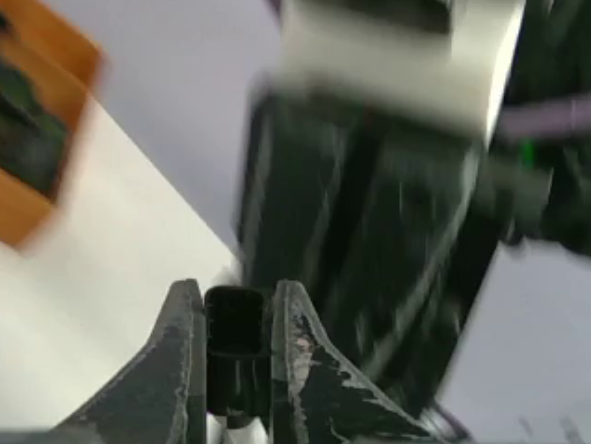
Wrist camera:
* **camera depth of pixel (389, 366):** 20.0 centimetres
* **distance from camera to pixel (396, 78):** 18.5 centimetres
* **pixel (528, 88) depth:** 25.3 centimetres
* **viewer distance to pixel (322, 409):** 8.5 centimetres
